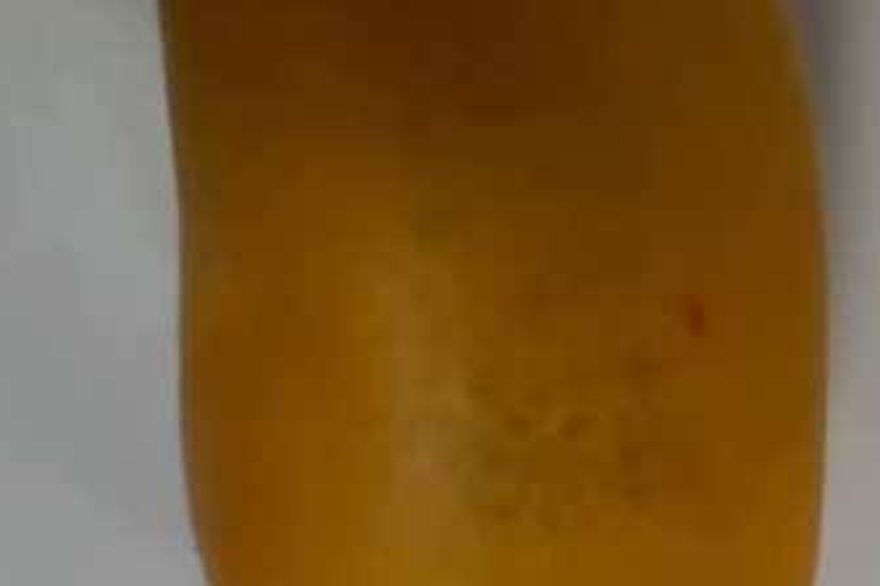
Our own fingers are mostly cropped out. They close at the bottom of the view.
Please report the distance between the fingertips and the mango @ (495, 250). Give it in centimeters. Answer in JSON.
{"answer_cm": 2.4}

